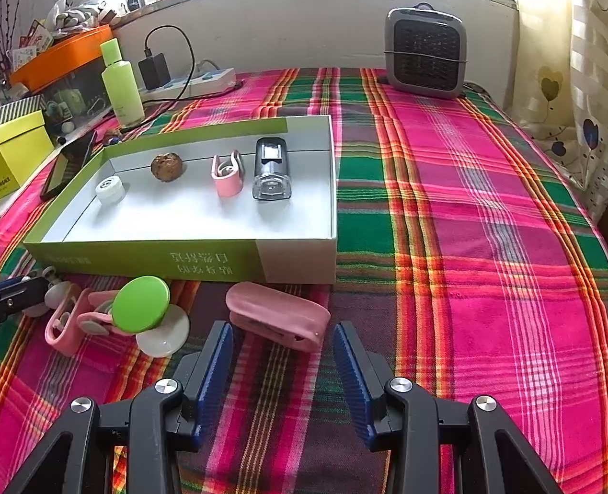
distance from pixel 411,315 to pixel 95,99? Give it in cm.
75.4 centimetres
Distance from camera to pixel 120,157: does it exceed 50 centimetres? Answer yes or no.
no
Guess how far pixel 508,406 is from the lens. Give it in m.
0.102 metres
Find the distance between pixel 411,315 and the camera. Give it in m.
0.142 metres
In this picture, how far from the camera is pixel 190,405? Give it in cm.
6.9 centimetres
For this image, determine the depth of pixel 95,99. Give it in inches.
19.7 inches
